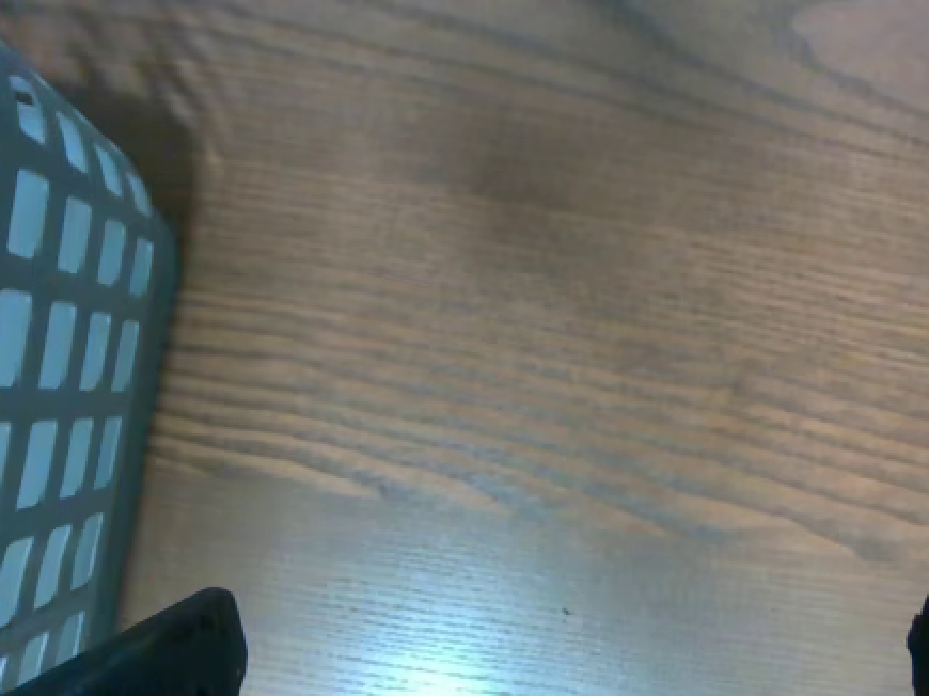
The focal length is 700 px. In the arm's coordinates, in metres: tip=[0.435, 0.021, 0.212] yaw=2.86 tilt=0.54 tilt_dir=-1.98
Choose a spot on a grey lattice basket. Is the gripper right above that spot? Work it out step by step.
Grey lattice basket: pixel (26, 244)
Spot straight below the gripper: (530, 500)
Gap right in the image ≈ -0.142 m
Gap up in the image ≈ 0.078 m
Image right, in the arm's axes = (cos(yaw), sin(yaw)) = (cos(2.86), sin(2.86)) = (-0.961, 0.278)
Image up, in the arm's axes = (-sin(yaw), cos(yaw)) = (-0.278, -0.961)
Move = gap right * image right + gap up * image up = -0.142 * (-0.961, 0.278) + 0.078 * (-0.278, -0.961) = (0.115, -0.114) m
Goal = tip + move = (0.435, 0.021) + (0.115, -0.114) = (0.550, -0.093) m
Length of the move = sqrt(0.115^2 + (-0.114)^2) = 0.162 m
Lined up (within 0.02 m)? 0.162 >= 0.02, so no
